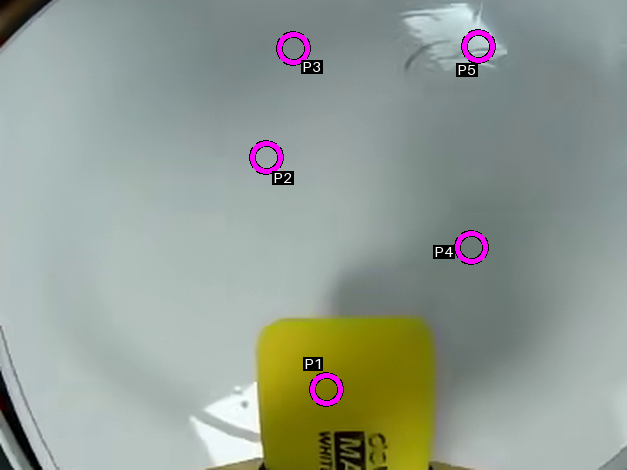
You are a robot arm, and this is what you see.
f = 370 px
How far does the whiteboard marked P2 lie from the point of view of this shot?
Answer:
191 millimetres
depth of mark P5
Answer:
196 millimetres
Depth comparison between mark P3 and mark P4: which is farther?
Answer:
Mark P3
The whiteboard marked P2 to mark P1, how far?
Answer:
133 millimetres
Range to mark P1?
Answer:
88 millimetres
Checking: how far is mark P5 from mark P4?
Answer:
132 millimetres
